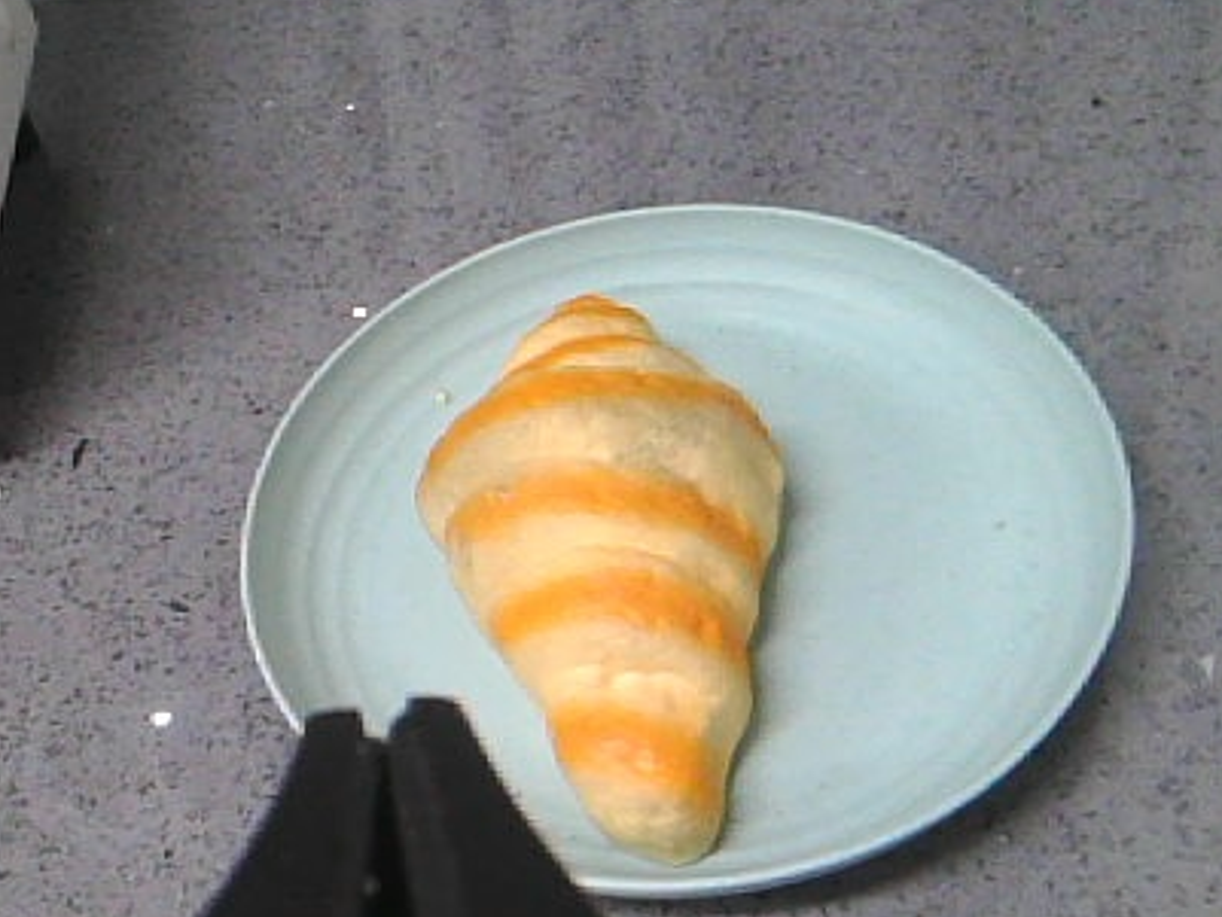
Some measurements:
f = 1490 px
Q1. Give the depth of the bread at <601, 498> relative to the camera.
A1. 32.1 centimetres

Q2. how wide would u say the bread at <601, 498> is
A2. 7.4 centimetres

